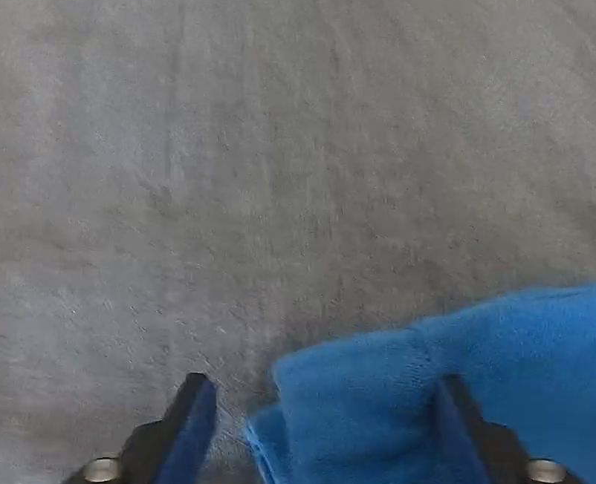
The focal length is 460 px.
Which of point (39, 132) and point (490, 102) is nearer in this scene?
point (39, 132)

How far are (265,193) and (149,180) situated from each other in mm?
44

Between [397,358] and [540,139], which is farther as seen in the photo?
[540,139]

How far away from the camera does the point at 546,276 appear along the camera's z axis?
16.6cm

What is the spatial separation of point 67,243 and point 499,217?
167mm

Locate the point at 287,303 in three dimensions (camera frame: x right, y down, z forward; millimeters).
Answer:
(-4, 20, 149)

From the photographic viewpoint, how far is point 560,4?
0.279 meters

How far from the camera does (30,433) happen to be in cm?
11.8

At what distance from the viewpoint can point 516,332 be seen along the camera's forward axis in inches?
5.14

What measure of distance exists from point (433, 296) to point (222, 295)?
0.241ft

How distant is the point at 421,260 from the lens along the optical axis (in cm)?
16.1

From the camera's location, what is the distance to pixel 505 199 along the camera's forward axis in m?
0.180

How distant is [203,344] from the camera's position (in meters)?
0.139

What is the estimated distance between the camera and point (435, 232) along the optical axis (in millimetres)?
167

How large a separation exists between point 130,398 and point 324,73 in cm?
15.6

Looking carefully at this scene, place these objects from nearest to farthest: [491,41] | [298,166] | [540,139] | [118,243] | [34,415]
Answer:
[34,415] < [118,243] < [298,166] < [540,139] < [491,41]

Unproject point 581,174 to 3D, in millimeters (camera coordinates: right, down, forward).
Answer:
(141, -36, 195)

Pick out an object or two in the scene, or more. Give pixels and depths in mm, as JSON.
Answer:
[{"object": "grey bed cover", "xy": [253, 97], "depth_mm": 186}, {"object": "blue fleece pants", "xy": [537, 431], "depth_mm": 122}]
